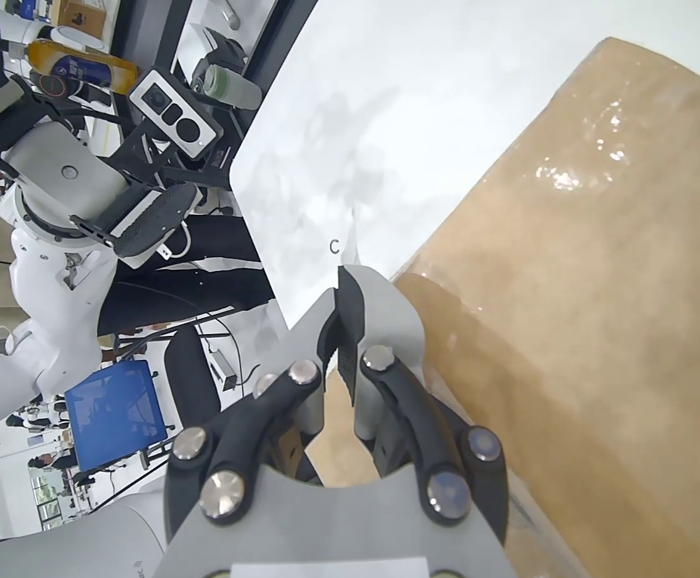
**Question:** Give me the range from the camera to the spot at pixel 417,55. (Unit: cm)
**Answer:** around 28.7 cm

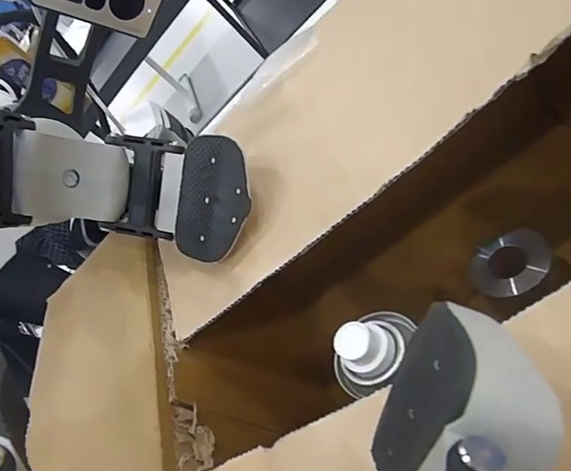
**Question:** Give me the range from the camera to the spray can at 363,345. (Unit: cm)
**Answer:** around 18.1 cm

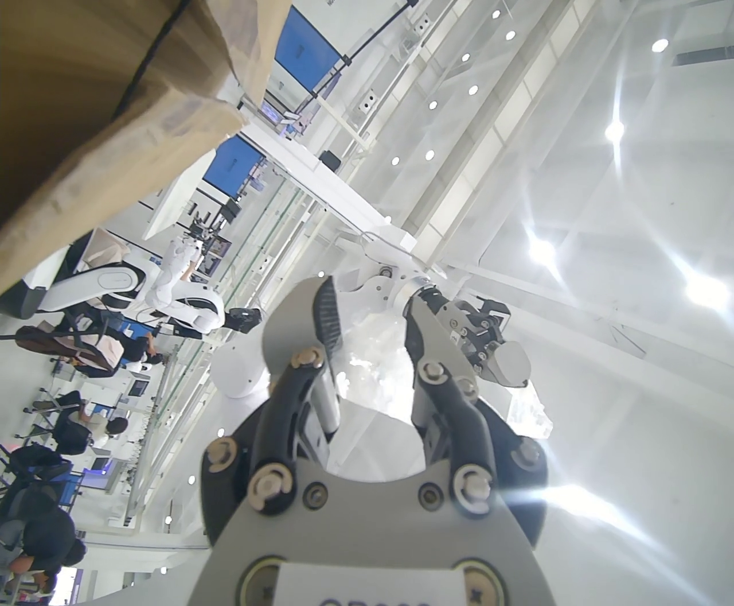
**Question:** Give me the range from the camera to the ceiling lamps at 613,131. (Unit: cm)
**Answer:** around 434.2 cm

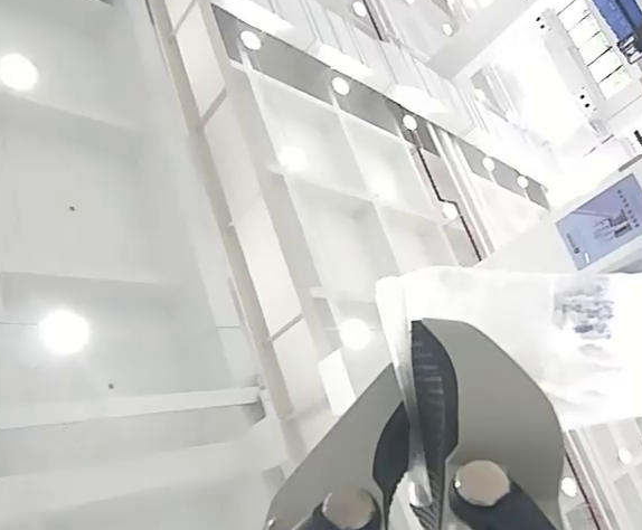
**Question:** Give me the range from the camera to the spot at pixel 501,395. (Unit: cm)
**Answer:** around 9.3 cm

